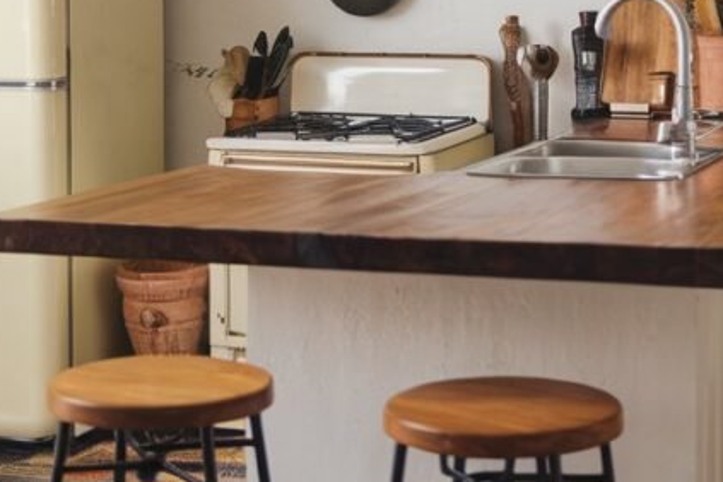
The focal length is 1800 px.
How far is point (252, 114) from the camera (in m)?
5.04
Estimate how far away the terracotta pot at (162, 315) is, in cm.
483.2
